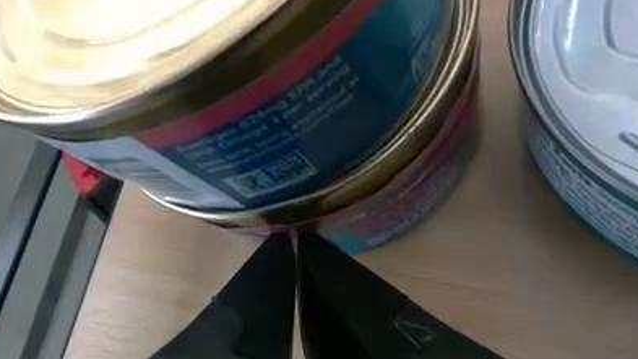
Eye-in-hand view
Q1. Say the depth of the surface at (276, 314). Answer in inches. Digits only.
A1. 2.8

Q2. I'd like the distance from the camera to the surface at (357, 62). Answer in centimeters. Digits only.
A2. 7.5

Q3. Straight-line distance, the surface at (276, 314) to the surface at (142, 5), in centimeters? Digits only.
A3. 4.6

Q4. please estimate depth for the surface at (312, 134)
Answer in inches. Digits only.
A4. 3.2

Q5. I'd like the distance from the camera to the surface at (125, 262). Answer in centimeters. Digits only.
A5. 15.3

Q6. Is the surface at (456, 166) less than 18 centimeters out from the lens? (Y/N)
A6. Y

